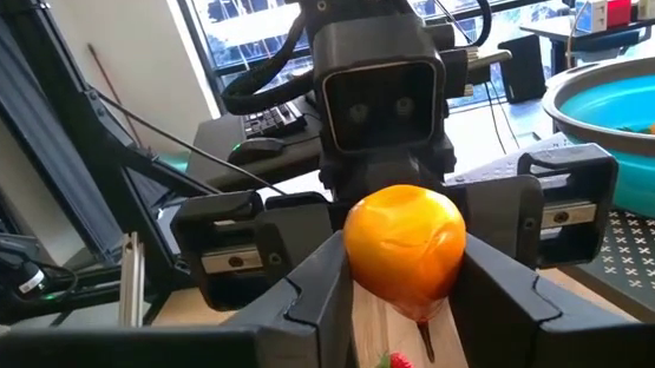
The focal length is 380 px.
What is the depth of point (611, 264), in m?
0.244
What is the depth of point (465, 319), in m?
0.087
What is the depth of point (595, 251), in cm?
17.0
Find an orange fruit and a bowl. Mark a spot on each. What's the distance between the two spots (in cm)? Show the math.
Orange fruit: pixel (405, 231), depth ≈ 8.4 cm
Bowl: pixel (604, 98), depth ≈ 35.2 cm
Offset in the image plane ≈ 22.8 cm
Depth offset = 35.2 − 8.4 = 26.8 cm
Straight-line distance = √(offset in the image plane² + depth offset²) = √(22.8² + 26.8²) = 35.2 cm
